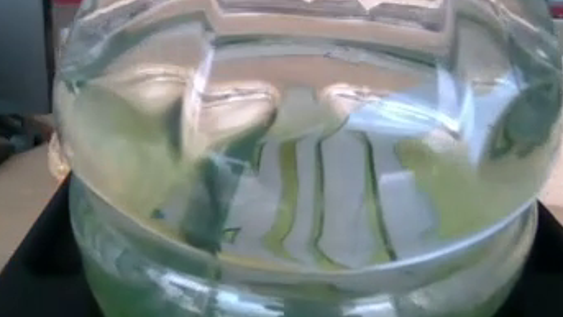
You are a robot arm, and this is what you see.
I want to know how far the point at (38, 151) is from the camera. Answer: 26.8 inches
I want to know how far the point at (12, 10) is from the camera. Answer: 19.1 inches
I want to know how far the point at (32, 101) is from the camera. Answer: 19.7 inches
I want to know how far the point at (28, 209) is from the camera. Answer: 21.9 inches
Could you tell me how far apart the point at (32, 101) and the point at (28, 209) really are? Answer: 4.9 inches
